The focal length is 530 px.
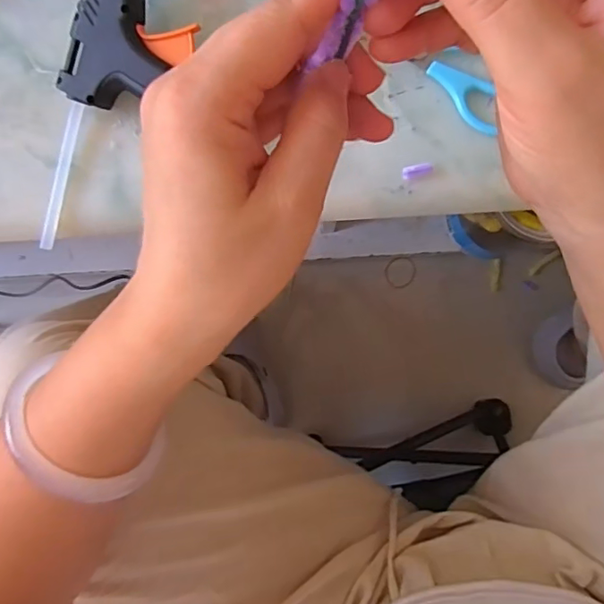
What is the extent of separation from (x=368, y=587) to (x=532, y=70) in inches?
15.33

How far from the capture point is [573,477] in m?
0.452

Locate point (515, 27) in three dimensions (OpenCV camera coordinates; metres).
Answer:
(0.055, -0.071, 0.130)

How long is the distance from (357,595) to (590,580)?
163 mm

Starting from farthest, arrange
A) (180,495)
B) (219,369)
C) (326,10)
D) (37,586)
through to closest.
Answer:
(219,369), (180,495), (37,586), (326,10)

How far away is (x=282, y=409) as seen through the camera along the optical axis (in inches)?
28.72

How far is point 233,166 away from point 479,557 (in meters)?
0.390

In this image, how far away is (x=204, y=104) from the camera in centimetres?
14.6

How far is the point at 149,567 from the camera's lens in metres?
0.331

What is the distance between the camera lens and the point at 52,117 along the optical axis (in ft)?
1.076

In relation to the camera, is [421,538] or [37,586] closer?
[37,586]

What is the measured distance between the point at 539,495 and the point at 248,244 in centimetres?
42.0

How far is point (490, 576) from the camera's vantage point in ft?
1.377

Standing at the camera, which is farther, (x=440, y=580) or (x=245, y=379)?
(x=245, y=379)

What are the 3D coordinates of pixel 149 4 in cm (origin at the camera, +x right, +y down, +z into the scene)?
(-10.0, -19.6, 32.2)

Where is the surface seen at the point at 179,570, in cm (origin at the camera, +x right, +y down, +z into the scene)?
(-7.5, 16.0, 34.1)

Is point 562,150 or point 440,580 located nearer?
point 562,150

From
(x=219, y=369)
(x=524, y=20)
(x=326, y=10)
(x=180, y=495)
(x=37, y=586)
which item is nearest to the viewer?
(x=524, y=20)

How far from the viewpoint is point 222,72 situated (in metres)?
0.146

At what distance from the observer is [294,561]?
0.392 m

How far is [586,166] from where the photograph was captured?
5.68 inches

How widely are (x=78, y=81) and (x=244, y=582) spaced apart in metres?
0.333

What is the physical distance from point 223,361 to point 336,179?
0.270 metres
